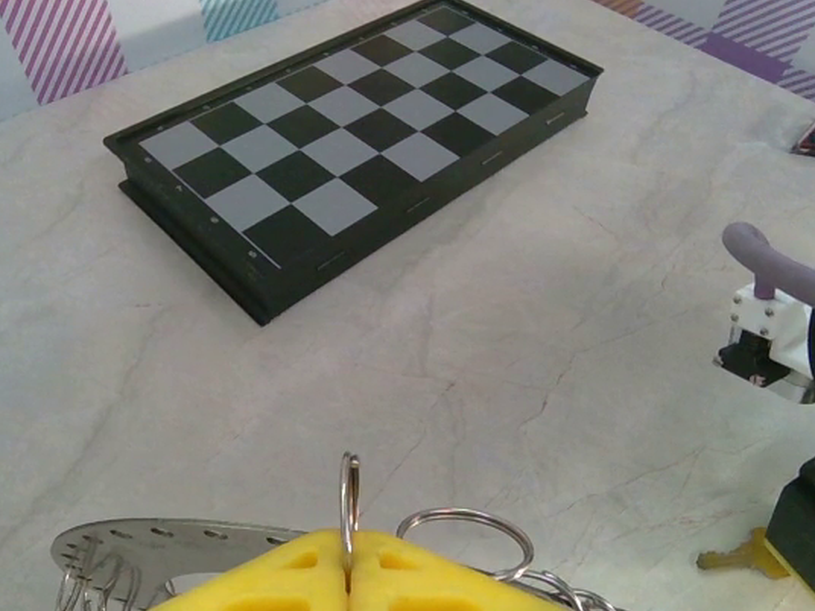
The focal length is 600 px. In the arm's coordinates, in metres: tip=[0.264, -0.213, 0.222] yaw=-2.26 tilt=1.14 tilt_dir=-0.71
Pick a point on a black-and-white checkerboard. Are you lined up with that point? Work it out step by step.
Black-and-white checkerboard: at (353, 132)
Spot straight below the gripper: below the image
Offset right in the image ≈ 0.013 m
Offset up in the image ≈ 0.354 m
Image right, in the arm's axes = (cos(yaw), sin(yaw)) = (cos(-2.26), sin(-2.26)) = (-0.636, -0.772)
Image up, in the arm's axes = (-sin(yaw), cos(yaw)) = (0.772, -0.636)
Move = offset right × image right + offset up × image up = 0.013 × (-0.636, -0.772) + 0.354 × (0.772, -0.636) = (0.265, -0.235) m
Target = tip + move = (0.264, -0.213) + (0.265, -0.235) = (0.529, -0.448) m
Distance to move = √(0.265² + (-0.235)²) = 0.354 m
Lined up (within 0.02 m)? 0.354 ≥ 0.02, so no
